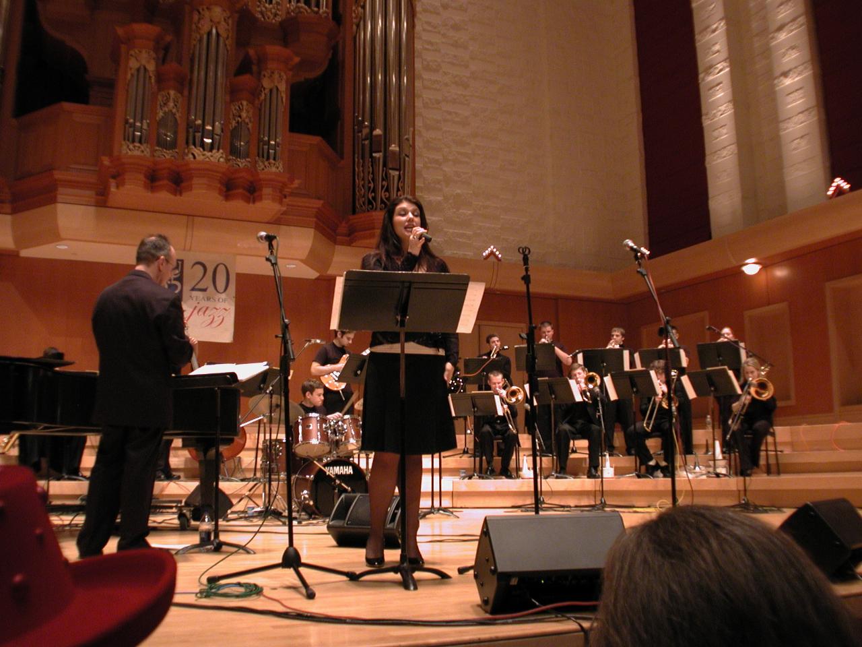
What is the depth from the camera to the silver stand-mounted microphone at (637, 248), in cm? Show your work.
Edge pixels: (623, 241), (648, 256)
True span across the view ~ 16.8 cm
Span in the image = sqrt((648 - 623)**2 + (256 - 241)**2) = 29 px
Focal length ~ 750 px
Distance from the camera = focal length * true span / span in the image = 750 * 16.8 / 29 = 434.5 cm
